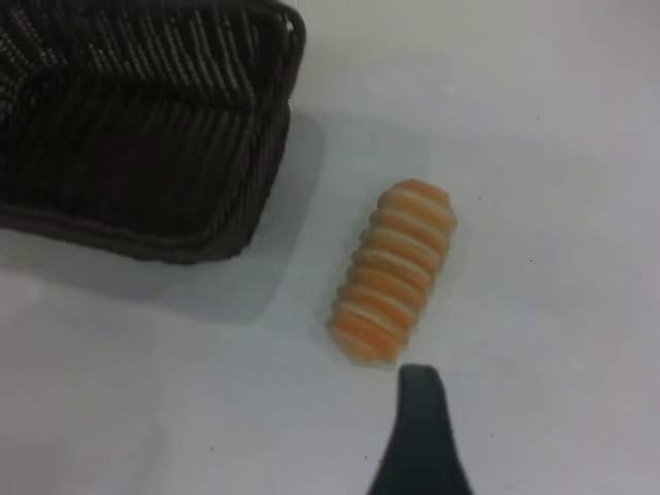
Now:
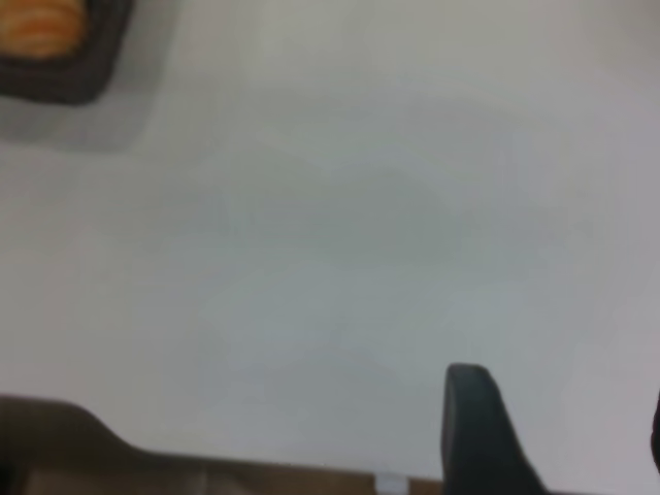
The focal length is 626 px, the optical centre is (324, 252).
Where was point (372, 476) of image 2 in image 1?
out of view
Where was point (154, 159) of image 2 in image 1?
[272, 327]
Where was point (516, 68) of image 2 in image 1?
[654, 254]
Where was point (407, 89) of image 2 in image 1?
[534, 269]
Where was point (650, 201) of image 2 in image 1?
out of view
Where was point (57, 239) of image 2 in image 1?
[174, 405]
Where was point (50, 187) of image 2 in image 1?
[173, 349]
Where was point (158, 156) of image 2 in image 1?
[276, 324]
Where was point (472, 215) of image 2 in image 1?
[601, 419]
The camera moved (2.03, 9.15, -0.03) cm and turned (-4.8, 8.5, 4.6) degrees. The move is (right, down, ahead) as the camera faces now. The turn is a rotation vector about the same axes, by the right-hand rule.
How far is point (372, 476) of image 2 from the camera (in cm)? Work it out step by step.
Match in image 1: out of view, so can't triangulate
Estimated depth ~ 40.0 cm
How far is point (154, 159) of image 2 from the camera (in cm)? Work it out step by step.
Match in image 1: (272, 327)
Lens distortion: small
Corrected for the turn = (272, 327) rotated by (4.8, -8.5, -4.6) degrees = (182, 283)
Shift in y = 283 - 159 = 124 px
Pixels from centre = 283 - 252 = 31 px
Depth = (focal length * move down - pixels from centre * move ahead) / shift = (626 * 9.15 - 31 * (-0.03)) / 124 = (5727.9 - (-0.93)) / 124 = 5728.83 / 124 = 46.2 cm
